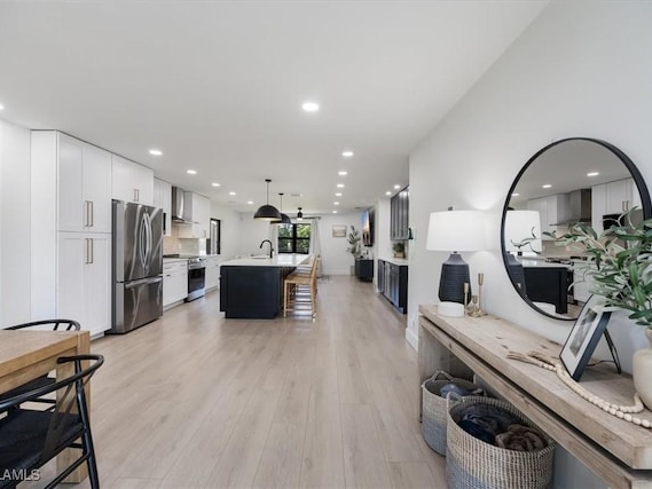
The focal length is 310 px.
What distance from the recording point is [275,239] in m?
11.6

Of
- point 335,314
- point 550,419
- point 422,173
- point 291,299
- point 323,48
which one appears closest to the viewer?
point 550,419

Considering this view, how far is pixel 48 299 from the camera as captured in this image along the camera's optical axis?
11.0ft

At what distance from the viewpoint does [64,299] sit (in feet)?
11.4

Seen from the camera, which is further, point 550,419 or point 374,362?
point 374,362

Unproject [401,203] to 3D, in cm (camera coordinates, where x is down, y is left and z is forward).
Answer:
(-82, -151, 611)

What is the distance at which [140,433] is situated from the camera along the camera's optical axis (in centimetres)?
201

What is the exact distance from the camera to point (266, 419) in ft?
7.13

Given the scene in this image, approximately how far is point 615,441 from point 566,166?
116cm

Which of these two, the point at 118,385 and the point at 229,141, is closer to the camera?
the point at 118,385

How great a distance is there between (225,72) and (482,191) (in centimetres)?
198

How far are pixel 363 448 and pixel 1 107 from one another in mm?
4081

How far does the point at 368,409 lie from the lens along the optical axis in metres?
2.32

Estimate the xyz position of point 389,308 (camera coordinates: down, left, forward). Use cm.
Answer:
(125, -123, 596)

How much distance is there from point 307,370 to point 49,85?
3.19 m

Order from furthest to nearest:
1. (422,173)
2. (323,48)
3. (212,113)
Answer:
(422,173) → (212,113) → (323,48)

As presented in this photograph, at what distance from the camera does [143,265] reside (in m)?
4.57

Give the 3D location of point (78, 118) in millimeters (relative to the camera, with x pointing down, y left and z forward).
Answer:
(-1222, 2397, 2998)

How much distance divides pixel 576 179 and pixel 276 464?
211 centimetres

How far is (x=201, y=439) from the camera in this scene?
196cm

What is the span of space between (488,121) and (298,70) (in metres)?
1.33

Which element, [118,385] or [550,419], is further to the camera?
[118,385]

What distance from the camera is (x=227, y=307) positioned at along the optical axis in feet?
16.7
